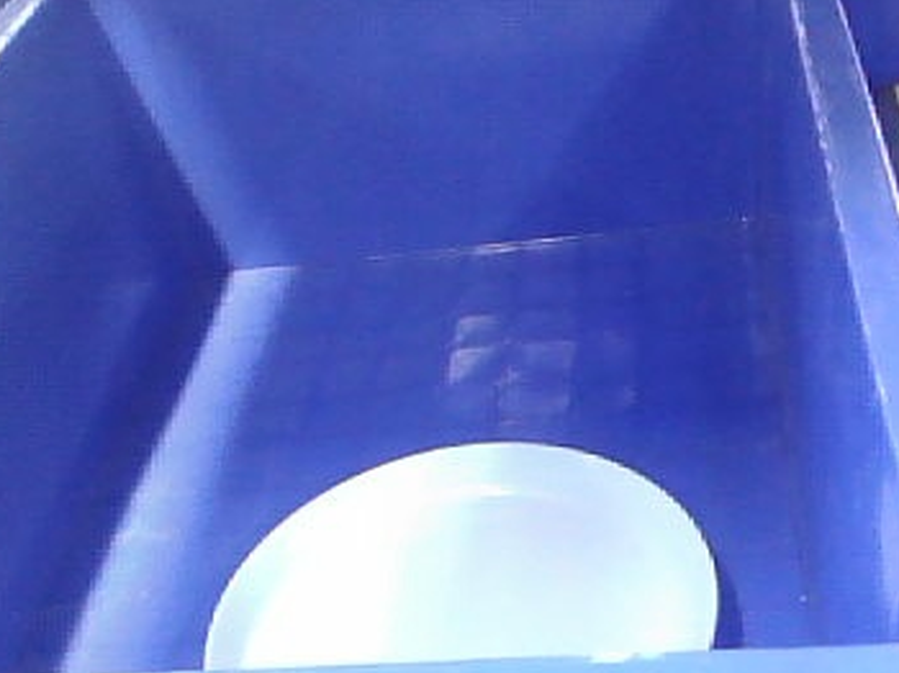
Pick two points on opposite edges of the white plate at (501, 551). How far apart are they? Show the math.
Real size ≈ 17.5 cm
Endpoints: (247, 559), (707, 546)
Size in the image = sqrt((707 - 247)^2 + (559 - 546)^2) = 460 px
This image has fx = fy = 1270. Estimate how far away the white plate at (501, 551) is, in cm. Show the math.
Distance = focal length * real size / size in the image = 1270 * 17.5 / 460 = 48.3 cm
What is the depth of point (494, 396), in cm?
59.2
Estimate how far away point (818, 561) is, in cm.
43.6
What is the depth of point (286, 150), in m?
0.659
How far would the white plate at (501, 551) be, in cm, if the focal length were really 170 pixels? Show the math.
Distance = focal length * real size / size in the image = 170 * 17.5 / 460 = 6.5 cm
